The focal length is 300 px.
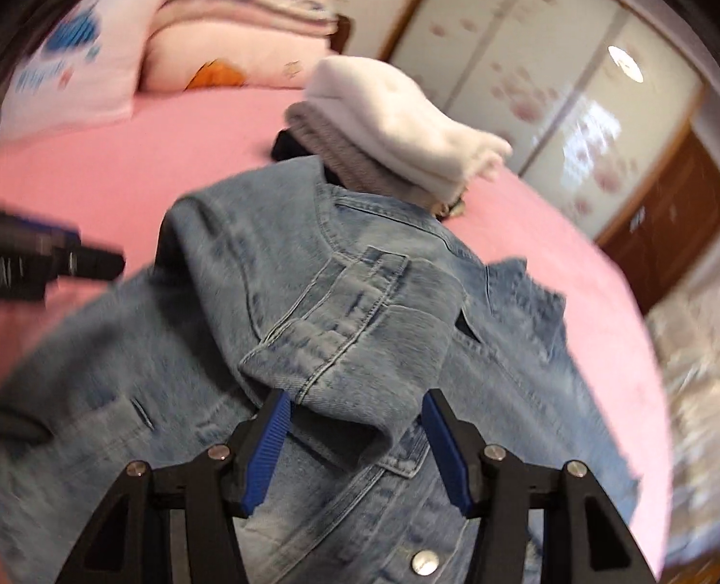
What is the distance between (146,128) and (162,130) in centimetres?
3.8

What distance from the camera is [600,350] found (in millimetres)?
407

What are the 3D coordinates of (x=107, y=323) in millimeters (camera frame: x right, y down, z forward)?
(-162, 16, 138)

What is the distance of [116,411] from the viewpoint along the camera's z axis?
11.4 centimetres

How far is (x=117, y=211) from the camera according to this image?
21.3 cm

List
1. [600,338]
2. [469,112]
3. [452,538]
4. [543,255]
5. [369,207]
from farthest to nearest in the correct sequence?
[469,112] > [543,255] > [600,338] > [369,207] > [452,538]

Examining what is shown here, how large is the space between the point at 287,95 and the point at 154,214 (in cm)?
67.3

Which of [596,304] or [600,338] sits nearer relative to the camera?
[600,338]

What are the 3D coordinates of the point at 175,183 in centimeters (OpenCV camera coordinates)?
(-20.6, -12.8, 27.3)

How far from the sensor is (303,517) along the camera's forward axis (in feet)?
0.40

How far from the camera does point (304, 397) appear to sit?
13.7 cm

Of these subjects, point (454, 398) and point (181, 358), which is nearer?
point (181, 358)

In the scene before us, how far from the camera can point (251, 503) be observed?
0.187ft

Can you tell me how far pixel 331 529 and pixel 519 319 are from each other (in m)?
0.32

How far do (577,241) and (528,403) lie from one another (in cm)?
103.1

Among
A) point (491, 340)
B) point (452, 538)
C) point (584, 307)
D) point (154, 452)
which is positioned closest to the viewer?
point (154, 452)

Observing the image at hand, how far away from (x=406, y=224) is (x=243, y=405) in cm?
24.1

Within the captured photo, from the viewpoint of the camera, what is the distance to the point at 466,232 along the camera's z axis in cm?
47.0

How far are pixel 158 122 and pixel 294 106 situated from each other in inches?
10.38

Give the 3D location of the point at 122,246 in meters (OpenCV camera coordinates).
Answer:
(-0.202, -0.045, 0.191)

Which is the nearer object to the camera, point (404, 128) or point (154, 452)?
point (154, 452)

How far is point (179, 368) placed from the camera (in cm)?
14.8

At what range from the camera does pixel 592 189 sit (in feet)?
4.73
